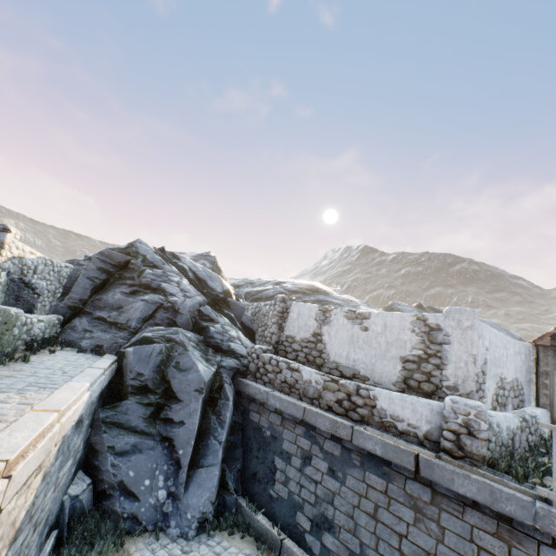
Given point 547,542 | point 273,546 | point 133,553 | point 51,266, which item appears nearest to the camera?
point 547,542

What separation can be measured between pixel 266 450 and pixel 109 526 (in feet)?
12.9

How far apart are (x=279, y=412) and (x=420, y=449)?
3.96 meters

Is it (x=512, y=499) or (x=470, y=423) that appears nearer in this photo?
(x=512, y=499)

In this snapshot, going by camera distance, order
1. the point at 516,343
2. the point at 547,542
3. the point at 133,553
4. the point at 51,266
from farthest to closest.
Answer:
the point at 51,266 → the point at 516,343 → the point at 133,553 → the point at 547,542

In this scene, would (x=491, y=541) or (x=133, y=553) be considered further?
(x=133, y=553)

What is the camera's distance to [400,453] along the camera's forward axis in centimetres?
577

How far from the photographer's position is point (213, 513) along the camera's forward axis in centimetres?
711

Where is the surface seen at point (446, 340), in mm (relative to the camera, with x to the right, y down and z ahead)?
(4127, 1546, 6824)

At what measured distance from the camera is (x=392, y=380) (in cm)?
747

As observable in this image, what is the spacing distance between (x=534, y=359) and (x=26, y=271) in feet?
56.6

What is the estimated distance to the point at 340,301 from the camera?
23734 mm

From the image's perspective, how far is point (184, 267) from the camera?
1264 cm

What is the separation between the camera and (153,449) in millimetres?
7402

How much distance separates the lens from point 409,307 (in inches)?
1136

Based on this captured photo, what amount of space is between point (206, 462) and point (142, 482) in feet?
5.19

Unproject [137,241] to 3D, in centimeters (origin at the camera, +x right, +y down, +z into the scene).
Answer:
(-630, -166, 1248)

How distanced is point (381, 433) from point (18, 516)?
6.17 m

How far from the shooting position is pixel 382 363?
25.5ft

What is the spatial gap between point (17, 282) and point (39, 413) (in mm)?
6613

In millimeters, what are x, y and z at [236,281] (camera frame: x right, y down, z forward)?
(-3579, 264, 24109)

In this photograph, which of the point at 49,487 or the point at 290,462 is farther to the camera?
the point at 290,462

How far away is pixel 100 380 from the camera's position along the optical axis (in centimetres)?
648
